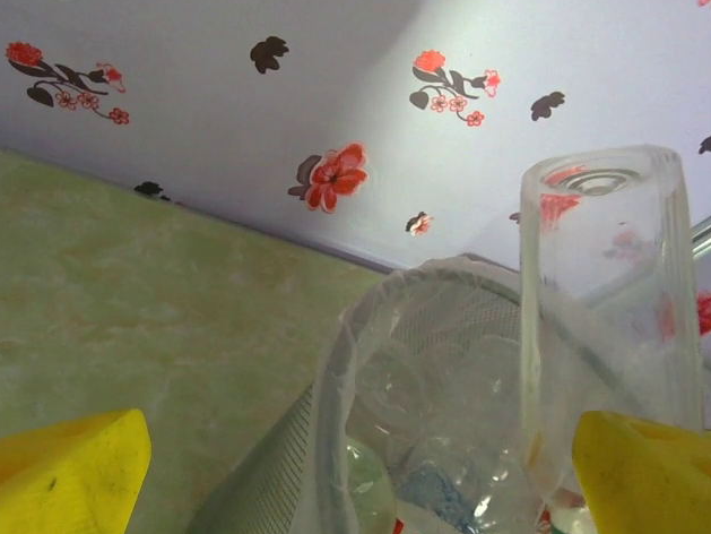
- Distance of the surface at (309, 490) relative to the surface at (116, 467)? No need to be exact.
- 8 cm
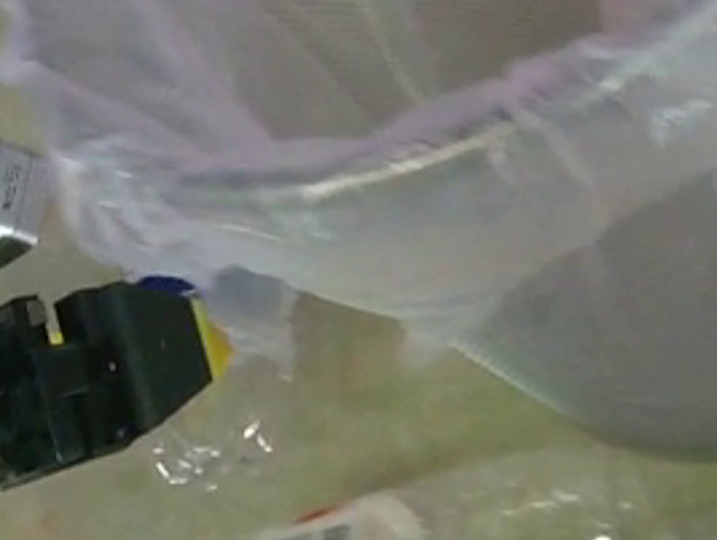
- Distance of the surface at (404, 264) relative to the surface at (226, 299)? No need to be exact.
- 12 cm
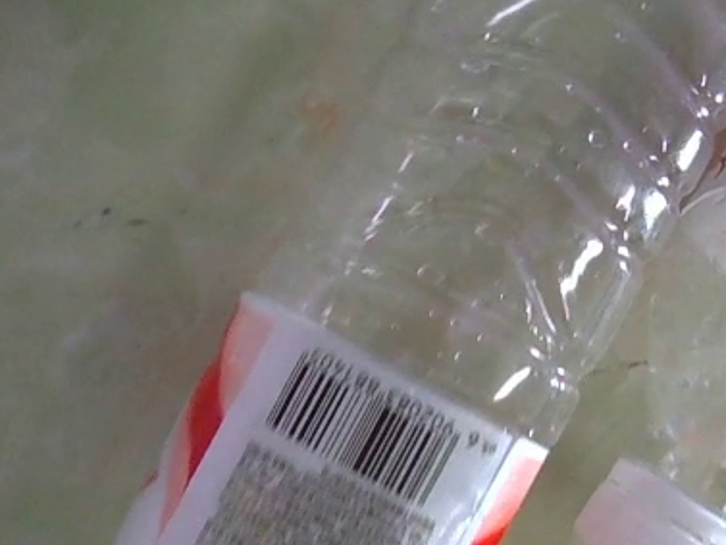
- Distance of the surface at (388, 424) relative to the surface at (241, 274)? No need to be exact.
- 8 cm
